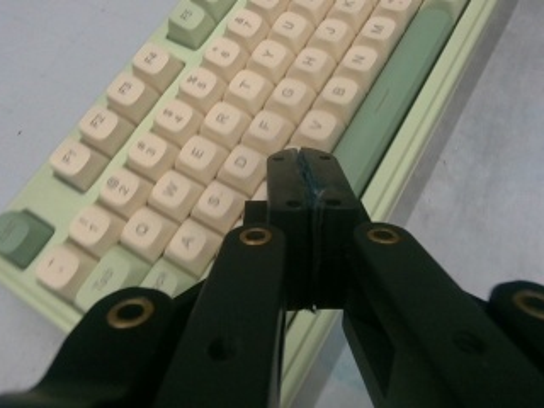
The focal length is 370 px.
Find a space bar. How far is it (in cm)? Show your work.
Position in the image: (379, 114)
Endpoints: (374, 85), (410, 105)
Size in the image = √((410 − 374)² + (105 − 85)²) = 41 px
Actual size ≈ 1.7 cm
Distance from the camera = focal length × actual size ÷ size in the image = 370 × 1.7 ÷ 41 = 15.3 cm
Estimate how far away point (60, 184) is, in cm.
15.9
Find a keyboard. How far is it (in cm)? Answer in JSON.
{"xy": [257, 77], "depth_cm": 16.2}
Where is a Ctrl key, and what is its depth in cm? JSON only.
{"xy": [17, 235], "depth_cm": 14.3}
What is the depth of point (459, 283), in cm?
14.6
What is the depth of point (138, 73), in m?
0.17
